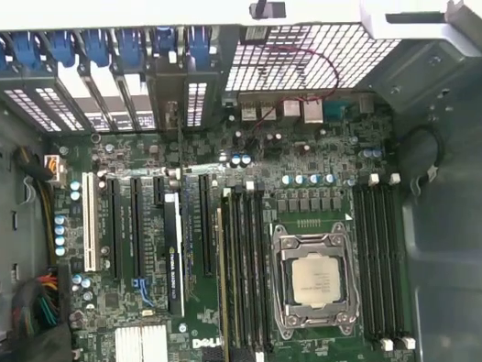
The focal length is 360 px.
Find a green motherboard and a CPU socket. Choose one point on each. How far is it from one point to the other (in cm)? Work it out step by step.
Green motherboard: pixel (140, 167), depth: about 33.2 cm
CPU socket: pixel (312, 279), depth: about 32.5 cm
Gap across the image: about 18.5 cm
Depth gap = 33.2 - 32.5 = 0.7 cm
Total distance = sqrt(gap across the image^2 + depth gap^2) = sqrt(18.5^2 + 0.7^2) = 18.5 cm
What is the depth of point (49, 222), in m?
0.317
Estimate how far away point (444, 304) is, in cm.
29.4
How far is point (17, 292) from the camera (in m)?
0.258
